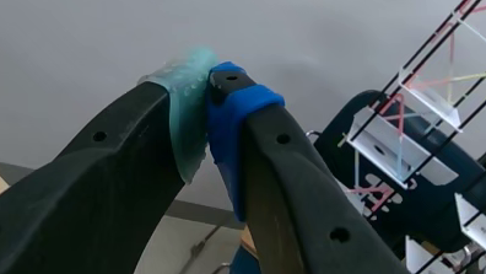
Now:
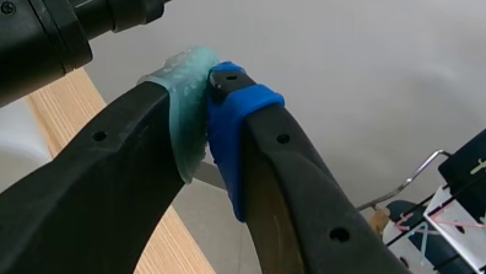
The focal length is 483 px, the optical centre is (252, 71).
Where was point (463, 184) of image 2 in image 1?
[333, 157]
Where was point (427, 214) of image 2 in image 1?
hidden
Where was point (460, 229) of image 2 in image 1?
hidden
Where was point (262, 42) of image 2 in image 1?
[129, 52]
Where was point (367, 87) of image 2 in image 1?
hidden
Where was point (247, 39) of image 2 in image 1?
[114, 52]
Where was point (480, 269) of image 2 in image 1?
hidden
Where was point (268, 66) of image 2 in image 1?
[139, 76]
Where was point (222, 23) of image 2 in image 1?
[86, 39]
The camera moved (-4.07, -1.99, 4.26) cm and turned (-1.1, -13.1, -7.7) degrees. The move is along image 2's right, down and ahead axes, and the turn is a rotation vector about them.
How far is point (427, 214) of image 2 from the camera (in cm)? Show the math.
Match in image 1: hidden, so can't triangulate
Depth: about 94.6 cm
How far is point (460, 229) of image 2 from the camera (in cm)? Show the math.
Match in image 1: hidden, so can't triangulate
Depth: about 98.2 cm
